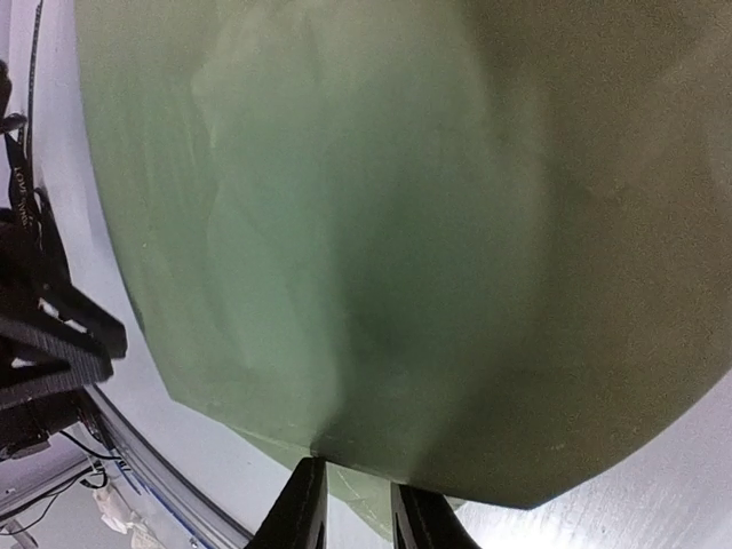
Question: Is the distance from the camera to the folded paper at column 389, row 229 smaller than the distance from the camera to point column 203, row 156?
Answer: Yes

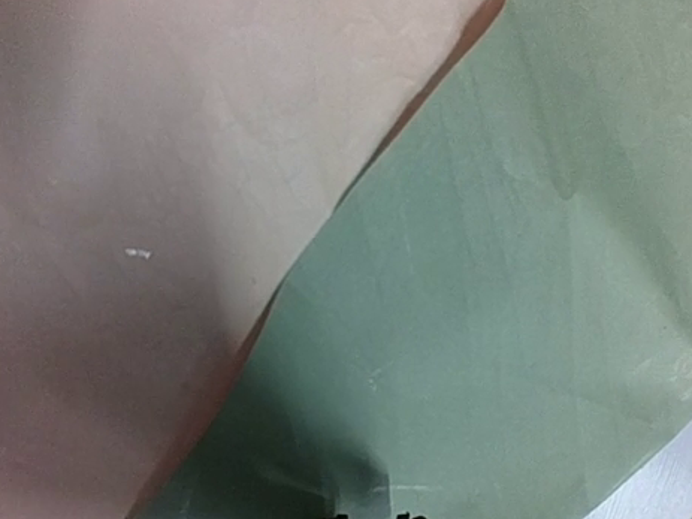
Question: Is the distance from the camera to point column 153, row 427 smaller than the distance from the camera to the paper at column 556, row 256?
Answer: Yes

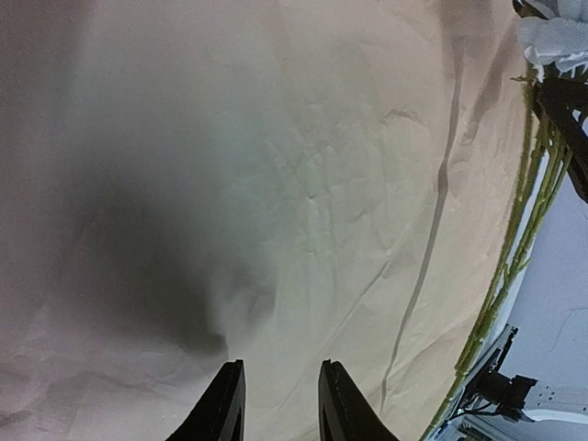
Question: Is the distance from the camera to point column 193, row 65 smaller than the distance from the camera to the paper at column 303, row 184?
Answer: Yes

